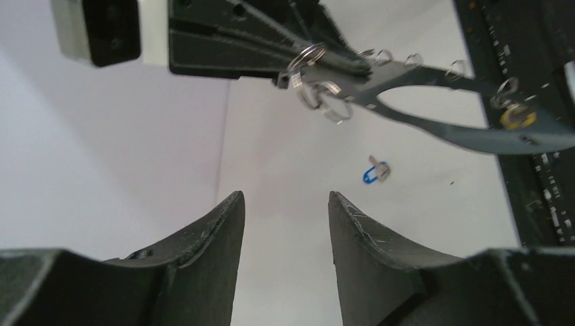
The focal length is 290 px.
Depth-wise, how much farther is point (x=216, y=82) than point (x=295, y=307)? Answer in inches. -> 18.5
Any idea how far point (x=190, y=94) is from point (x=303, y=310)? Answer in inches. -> 28.0
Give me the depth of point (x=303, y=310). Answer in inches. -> 20.3
